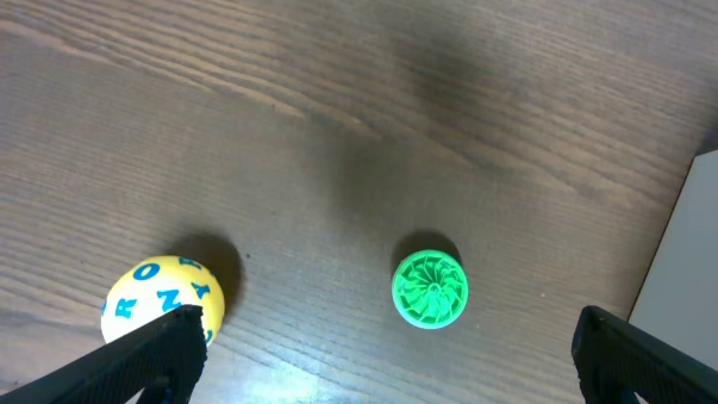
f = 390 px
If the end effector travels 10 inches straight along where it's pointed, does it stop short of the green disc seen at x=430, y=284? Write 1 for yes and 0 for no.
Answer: 0
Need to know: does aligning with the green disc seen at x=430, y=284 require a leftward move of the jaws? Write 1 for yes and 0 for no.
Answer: 0
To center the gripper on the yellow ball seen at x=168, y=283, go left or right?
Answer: Left
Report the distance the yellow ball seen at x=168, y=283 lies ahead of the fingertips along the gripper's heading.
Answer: 103 millimeters
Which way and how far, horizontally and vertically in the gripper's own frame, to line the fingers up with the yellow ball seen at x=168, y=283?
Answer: 122 millimeters to the left, 72 millimeters down
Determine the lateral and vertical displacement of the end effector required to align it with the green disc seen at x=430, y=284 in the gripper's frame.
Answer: 32 millimeters to the right, 97 millimeters down
